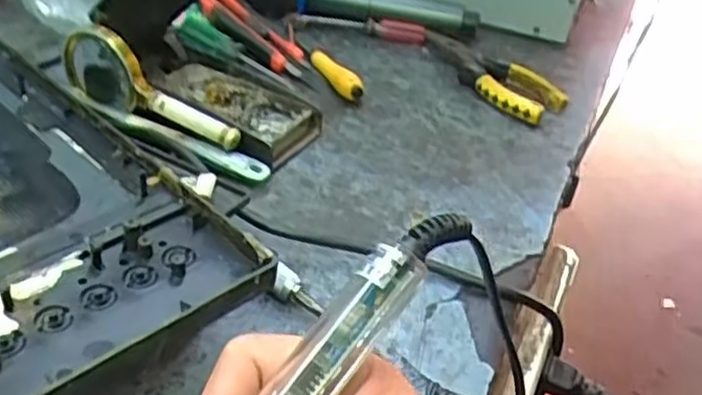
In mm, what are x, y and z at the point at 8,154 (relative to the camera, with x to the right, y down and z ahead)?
(-184, -23, 406)

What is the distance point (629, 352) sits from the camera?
1547mm

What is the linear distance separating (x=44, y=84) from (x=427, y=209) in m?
0.251

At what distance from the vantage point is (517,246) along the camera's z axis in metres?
0.472

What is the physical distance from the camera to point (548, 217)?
0.500 metres

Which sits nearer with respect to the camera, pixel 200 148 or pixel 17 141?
pixel 17 141

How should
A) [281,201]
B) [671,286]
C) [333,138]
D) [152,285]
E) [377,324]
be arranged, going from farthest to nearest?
[671,286] → [333,138] → [281,201] → [152,285] → [377,324]

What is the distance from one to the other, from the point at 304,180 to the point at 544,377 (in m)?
0.199

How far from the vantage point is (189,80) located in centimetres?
58.4

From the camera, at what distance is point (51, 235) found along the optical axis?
354 millimetres

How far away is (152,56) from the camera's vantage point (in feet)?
1.857

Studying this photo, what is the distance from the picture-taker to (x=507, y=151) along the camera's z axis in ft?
1.864

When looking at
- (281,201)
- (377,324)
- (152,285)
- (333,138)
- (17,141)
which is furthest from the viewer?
(333,138)

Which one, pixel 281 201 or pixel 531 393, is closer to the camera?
pixel 531 393

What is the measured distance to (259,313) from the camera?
1.331 ft

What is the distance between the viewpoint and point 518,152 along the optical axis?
567 mm

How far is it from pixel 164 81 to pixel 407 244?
0.360m

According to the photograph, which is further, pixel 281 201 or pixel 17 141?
pixel 281 201

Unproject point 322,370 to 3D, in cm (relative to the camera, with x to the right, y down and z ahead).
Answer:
(-0.9, 5.8, 25.1)

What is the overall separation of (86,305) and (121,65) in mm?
239

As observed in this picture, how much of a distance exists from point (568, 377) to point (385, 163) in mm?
193

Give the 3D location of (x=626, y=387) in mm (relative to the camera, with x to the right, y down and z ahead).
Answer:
(539, 371, 1474)

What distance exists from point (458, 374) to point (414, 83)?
0.339m
